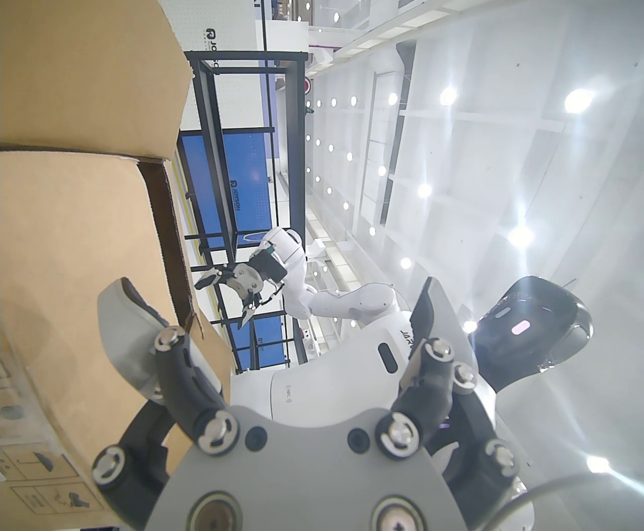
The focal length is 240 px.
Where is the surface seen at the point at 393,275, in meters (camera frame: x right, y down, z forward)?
(1.954, 0.135, 5.479)

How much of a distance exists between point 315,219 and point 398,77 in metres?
3.677

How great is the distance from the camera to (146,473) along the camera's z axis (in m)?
0.064

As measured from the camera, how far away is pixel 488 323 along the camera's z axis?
0.539 meters

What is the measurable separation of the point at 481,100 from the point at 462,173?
3.541ft

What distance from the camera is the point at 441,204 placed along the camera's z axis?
4.331 meters

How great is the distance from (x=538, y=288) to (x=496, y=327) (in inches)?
4.68

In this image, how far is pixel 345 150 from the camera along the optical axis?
5.935 metres

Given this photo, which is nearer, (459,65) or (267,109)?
(267,109)

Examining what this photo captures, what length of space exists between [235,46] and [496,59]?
3646 mm

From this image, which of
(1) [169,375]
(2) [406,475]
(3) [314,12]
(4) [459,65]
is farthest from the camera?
(3) [314,12]

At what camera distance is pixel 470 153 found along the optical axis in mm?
3802

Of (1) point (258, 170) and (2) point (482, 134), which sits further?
(2) point (482, 134)

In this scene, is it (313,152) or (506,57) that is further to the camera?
(313,152)

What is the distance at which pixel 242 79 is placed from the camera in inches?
95.92

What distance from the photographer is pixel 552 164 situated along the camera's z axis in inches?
122.44

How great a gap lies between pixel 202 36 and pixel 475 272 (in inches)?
196.35

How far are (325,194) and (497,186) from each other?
413.9 centimetres

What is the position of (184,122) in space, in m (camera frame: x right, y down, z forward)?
(-1.337, -1.608, 2.542)

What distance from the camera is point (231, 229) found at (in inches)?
47.55

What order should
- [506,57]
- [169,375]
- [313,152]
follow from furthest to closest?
[313,152] > [506,57] > [169,375]

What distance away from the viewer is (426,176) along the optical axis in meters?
4.485

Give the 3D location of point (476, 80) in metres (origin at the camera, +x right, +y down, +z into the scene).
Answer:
(2.593, -2.908, 3.437)
